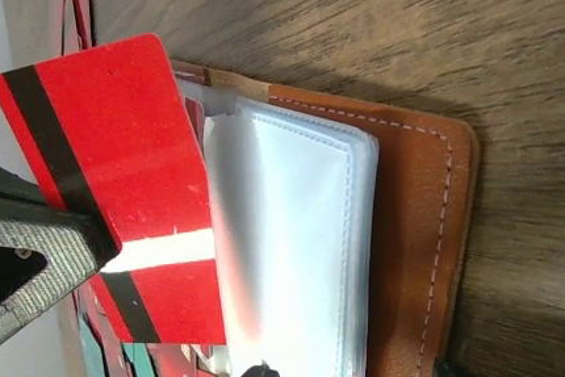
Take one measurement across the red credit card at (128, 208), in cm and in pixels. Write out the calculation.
Physical size ≈ 8.8 cm
Endpoints: (73, 54), (176, 342)
Size in pixels = √((176 − 73)² + (342 − 54)²) = 306 px
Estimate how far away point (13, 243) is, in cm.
14.0
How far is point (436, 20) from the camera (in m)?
0.086
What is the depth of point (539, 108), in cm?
7.4
